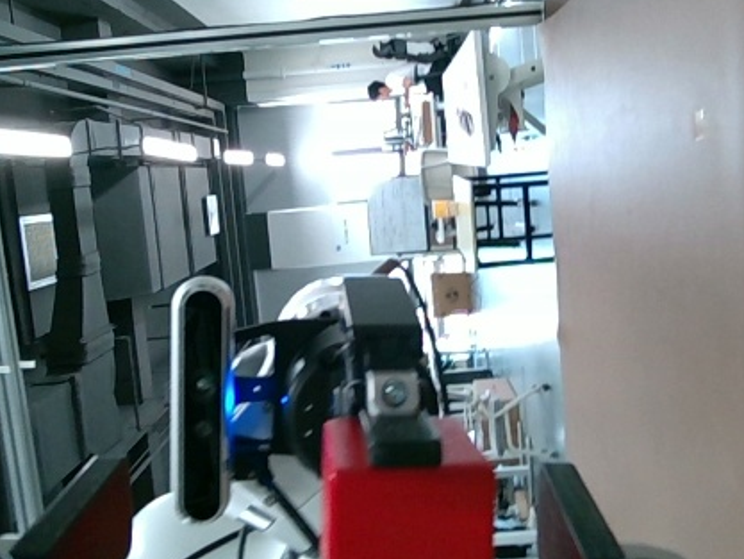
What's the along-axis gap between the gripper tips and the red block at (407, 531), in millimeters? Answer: About 33 millimeters.
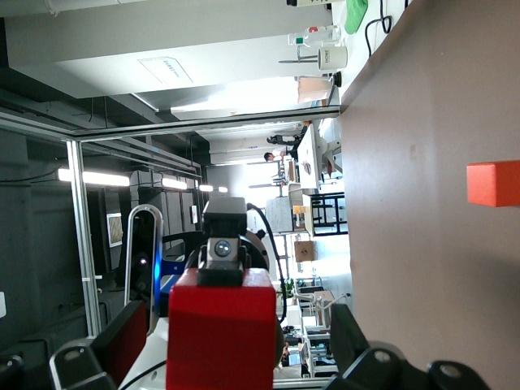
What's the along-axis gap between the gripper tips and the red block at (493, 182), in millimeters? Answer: About 186 millimeters.
